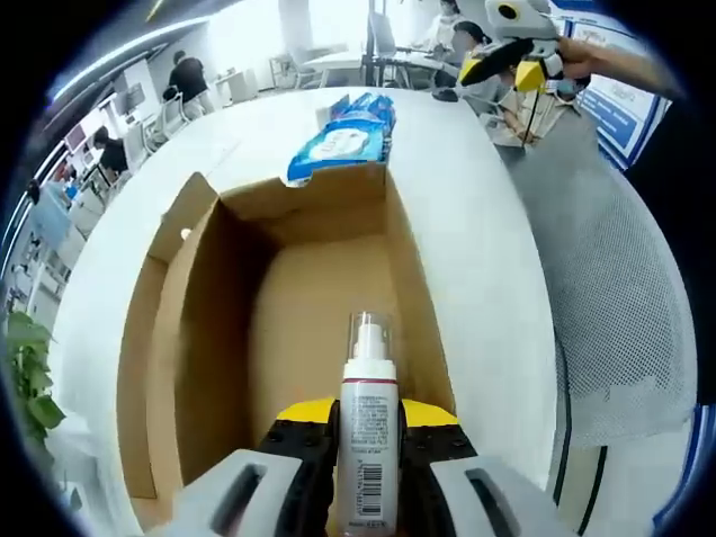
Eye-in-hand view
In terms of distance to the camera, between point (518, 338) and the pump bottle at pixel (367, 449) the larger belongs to point (518, 338).
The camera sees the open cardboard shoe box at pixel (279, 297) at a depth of 224 mm.
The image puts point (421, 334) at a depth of 141 mm.
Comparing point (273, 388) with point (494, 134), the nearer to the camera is point (273, 388).
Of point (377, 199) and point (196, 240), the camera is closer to point (196, 240).
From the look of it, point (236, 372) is 176 mm from the camera.
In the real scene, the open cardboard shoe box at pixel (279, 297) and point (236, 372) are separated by 84 mm, point to point.
